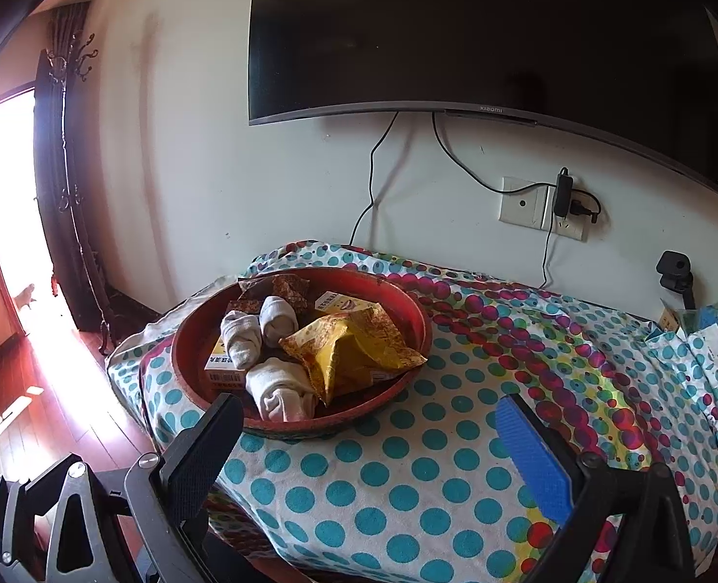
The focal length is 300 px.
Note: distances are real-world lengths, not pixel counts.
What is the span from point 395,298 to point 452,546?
33.4 cm

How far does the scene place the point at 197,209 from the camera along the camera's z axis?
87.8 cm

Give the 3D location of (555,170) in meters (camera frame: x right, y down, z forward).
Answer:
(0.346, -0.223, 0.418)

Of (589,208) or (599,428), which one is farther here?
(589,208)

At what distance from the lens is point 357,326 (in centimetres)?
30.0

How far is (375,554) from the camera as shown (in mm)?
155

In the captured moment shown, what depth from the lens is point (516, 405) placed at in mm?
88

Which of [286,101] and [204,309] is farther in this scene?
[286,101]

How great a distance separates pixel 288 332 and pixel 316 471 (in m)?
0.176

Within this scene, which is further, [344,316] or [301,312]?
[301,312]

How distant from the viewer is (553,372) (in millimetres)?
315

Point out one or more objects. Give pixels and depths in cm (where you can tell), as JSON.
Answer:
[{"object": "wall-mounted TV", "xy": [468, 47]}, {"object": "polka-dot tablecloth", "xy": [395, 490], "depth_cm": 20.4}, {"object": "wall socket", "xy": [541, 208], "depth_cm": 45.4}, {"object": "red round tray", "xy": [415, 315], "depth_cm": 39.2}, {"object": "small orange medicine box", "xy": [222, 368], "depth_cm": 28.9}, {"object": "yellow snack bag", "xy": [351, 349], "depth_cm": 28.1}]

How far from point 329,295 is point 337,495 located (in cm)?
27.8

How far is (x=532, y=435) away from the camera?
7.3cm

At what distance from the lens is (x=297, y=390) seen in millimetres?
263

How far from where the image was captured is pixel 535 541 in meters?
0.141

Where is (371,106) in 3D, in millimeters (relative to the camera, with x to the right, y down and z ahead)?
(18, -306, 428)

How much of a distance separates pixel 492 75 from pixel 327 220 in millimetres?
469
